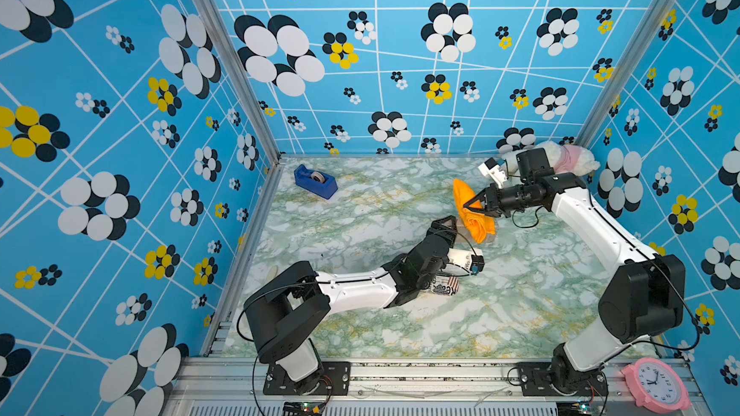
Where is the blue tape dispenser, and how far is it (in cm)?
(323, 185), 107.1 cm
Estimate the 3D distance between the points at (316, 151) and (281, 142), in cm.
13.7
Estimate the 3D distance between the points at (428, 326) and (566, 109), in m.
0.863
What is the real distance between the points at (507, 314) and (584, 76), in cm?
77.7
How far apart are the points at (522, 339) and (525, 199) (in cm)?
38.3
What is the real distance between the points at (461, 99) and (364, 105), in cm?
33.9
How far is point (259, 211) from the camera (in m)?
1.122
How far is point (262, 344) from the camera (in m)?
0.438
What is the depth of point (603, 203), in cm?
108.6
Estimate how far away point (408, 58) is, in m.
0.971
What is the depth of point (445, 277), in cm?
87.9
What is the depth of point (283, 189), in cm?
112.5
